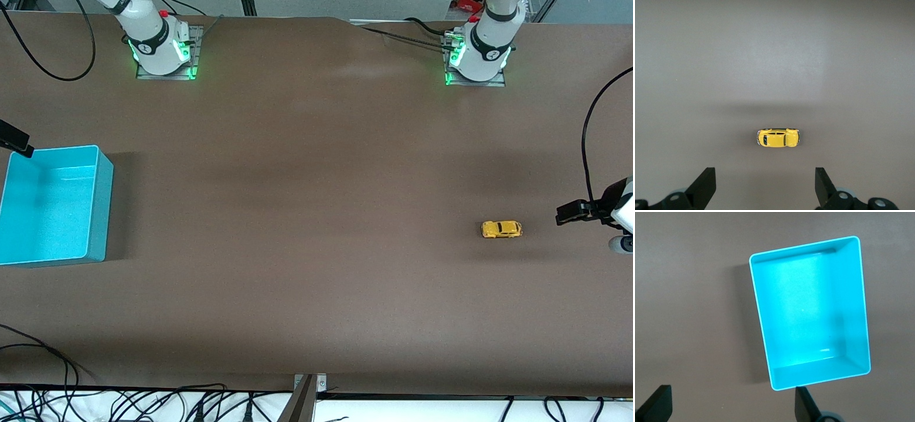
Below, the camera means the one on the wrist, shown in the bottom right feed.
Do the fingers need to come up or go down in the wrist cam's view to aim at the bin at x=808, y=307? Tell me briefly. Up.
In gripper-forward terms, how far away is the bin at x=808, y=307 from the tips? Tell me briefly. 0.413 m from the fingertips.
Determine the left-right offset of the bin at x=808, y=307 from the fingertips. Answer in a sentence. It's 0.174 m to the right.
